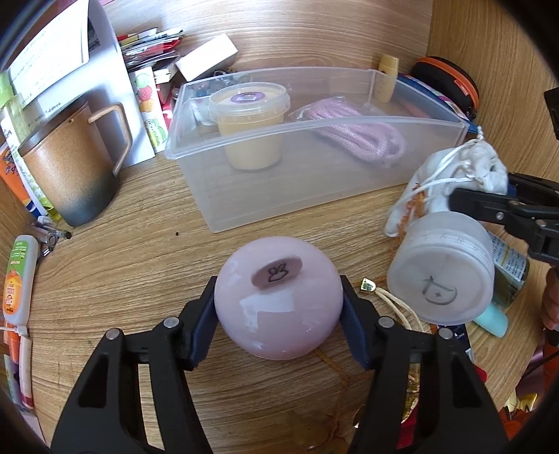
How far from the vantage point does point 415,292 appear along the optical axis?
96mm

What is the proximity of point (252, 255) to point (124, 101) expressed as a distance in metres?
0.212

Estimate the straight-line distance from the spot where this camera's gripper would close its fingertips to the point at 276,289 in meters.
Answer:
0.051

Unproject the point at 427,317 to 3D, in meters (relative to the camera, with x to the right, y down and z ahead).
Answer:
(0.089, 0.055, 0.097)

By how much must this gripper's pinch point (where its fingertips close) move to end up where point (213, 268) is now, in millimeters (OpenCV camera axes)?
(-42, -7, 2)

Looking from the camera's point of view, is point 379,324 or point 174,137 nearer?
point 379,324

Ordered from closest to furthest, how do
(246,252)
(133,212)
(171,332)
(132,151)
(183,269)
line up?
(171,332) < (246,252) < (183,269) < (133,212) < (132,151)

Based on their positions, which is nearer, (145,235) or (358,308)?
(358,308)

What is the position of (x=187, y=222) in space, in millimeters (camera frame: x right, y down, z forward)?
(-72, -2, 156)

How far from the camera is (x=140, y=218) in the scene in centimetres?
15.9

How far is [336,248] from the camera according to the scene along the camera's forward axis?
0.142 metres

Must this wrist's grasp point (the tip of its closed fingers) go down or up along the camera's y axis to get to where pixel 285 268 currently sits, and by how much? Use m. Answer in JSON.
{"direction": "up", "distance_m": 0.019}

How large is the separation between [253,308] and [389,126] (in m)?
0.131

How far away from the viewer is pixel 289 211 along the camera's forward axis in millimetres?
158

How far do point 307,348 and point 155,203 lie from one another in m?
0.169

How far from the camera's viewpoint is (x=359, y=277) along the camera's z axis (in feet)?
0.420

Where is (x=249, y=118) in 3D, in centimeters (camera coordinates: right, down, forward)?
(-2.1, -7.7, 14.0)

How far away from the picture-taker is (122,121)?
0.459 ft

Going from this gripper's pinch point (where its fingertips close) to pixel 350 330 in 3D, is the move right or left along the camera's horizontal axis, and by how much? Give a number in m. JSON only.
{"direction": "right", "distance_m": 0.031}

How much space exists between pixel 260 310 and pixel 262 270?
0.016 metres

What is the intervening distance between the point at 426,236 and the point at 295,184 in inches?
3.35

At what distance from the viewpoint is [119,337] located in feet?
0.188

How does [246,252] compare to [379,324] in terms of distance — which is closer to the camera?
[379,324]

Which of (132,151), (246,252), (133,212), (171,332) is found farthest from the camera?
(132,151)

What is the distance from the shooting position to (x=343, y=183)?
15.2cm

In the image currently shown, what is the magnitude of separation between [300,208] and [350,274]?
0.200 ft

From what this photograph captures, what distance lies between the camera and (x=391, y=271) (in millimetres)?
105
